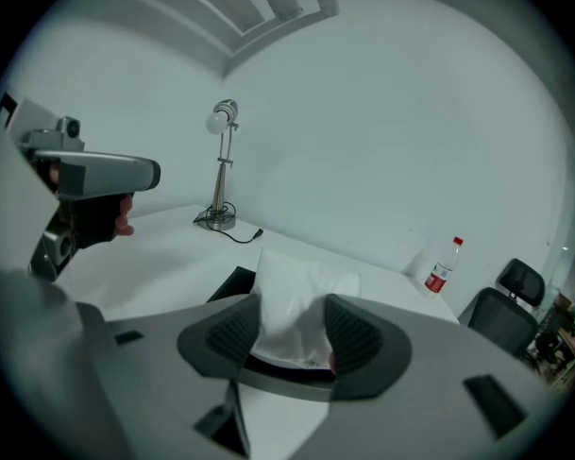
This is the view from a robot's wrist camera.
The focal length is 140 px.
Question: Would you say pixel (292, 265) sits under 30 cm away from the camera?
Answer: yes

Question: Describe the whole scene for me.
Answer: A gripper holds a soft white item over a dark object on a white table against a plain white wall. A metal desk lamp with a loose cord and a red-capped bottle stand on the table, and a dark chair is off to the right. On the left, a hand is holding another grey and black device.

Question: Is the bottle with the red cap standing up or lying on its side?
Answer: The bottle is standing upright.

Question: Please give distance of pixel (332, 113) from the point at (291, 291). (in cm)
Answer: 57 cm

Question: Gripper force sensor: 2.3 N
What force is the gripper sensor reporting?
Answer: 2.3 N

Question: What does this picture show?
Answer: It shows a wide-angle view from a gripper holding something soft and white at a white table with a lamp and a bottle on it.

